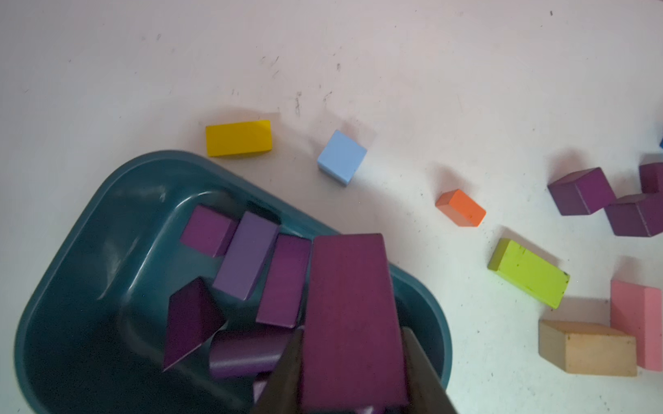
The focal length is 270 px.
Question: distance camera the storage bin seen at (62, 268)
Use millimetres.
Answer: 177 mm

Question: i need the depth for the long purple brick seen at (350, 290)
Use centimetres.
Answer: 9.6 cm

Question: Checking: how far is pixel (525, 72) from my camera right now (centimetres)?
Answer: 25.0 cm

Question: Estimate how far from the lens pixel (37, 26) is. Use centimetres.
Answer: 24.9 cm

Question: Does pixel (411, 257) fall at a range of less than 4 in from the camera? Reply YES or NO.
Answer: NO

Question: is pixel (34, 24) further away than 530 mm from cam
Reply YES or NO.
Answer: NO

